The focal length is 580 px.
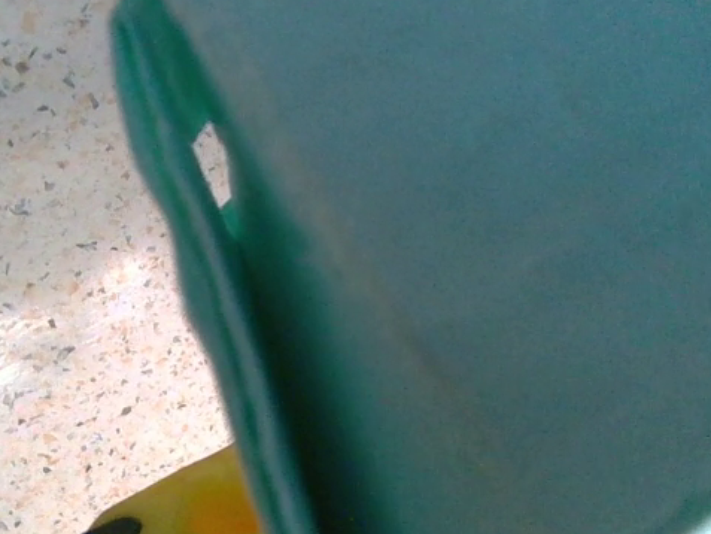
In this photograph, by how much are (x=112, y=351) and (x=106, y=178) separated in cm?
6.0

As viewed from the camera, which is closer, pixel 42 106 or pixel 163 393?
pixel 42 106

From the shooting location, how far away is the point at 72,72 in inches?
6.05

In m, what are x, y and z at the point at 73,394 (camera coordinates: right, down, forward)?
(-0.093, 0.042, 0.186)

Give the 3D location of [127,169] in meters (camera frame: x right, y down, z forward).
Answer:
(-0.071, -0.030, 0.176)

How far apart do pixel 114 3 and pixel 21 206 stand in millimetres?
63

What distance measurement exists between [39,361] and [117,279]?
34 mm

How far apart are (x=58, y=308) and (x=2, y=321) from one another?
0.016 meters

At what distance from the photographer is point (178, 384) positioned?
220 millimetres

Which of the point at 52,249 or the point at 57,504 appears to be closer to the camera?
the point at 52,249

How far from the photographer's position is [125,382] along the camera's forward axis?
0.201 metres

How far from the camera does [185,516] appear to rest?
0.215 feet

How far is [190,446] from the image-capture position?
0.771 feet

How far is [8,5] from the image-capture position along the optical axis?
0.137 m

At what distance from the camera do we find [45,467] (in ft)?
0.614

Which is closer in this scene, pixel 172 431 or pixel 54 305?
pixel 54 305

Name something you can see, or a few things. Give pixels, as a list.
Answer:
- box wall [498, 217]

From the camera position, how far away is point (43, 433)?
18.3 cm
